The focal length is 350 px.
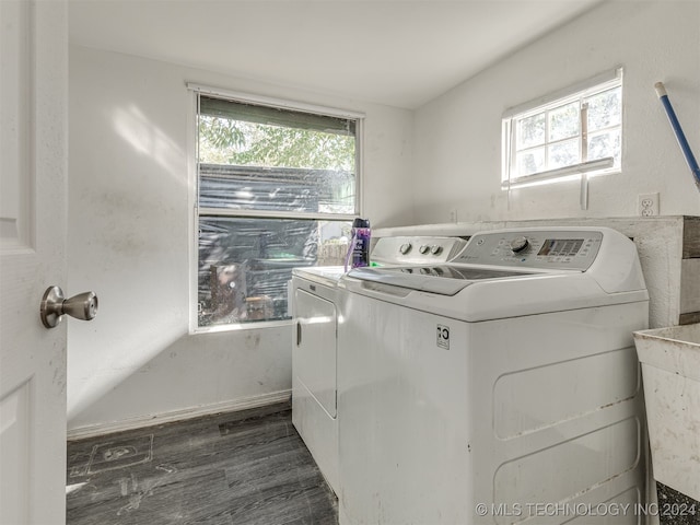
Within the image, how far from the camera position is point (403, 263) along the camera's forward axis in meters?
2.10

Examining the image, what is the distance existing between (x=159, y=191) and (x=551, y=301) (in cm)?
219

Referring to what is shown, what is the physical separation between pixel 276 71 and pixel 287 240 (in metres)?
1.12

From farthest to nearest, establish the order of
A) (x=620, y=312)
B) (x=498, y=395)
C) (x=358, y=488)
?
(x=358, y=488) → (x=620, y=312) → (x=498, y=395)

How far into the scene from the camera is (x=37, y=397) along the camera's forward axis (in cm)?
55

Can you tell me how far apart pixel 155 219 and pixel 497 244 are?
196 centimetres

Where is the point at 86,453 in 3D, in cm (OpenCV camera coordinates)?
(-141, 103, 188)

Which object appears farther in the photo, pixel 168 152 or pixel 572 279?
pixel 168 152

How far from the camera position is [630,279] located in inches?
39.4

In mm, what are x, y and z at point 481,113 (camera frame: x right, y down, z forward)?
(861, -975, 2279)

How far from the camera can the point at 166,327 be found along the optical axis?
2.19 m

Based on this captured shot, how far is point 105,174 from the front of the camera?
205 cm

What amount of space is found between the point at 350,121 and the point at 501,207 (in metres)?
1.34

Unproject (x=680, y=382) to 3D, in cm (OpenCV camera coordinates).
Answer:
(81, 29, 86)

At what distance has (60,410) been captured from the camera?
0.63m

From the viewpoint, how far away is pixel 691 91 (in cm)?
134

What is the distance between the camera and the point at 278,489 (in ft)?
5.29

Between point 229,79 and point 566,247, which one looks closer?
point 566,247

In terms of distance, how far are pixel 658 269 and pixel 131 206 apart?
250 cm

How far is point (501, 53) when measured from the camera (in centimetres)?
204

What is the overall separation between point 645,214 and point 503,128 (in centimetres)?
96

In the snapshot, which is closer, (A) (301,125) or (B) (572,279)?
(B) (572,279)

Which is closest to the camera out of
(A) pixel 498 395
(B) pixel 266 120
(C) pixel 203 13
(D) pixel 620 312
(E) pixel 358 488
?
(A) pixel 498 395
